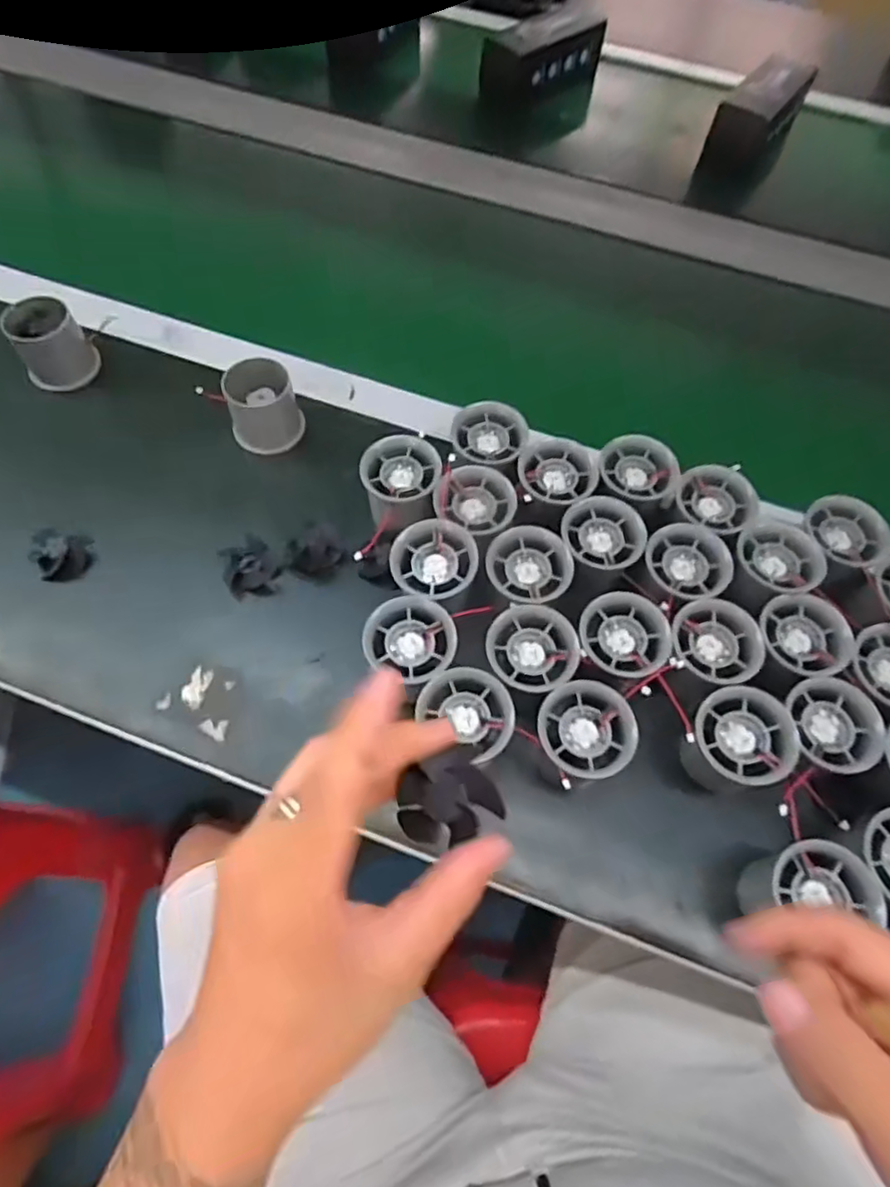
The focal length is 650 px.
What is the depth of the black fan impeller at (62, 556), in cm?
47.1
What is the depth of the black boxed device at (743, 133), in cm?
78.9
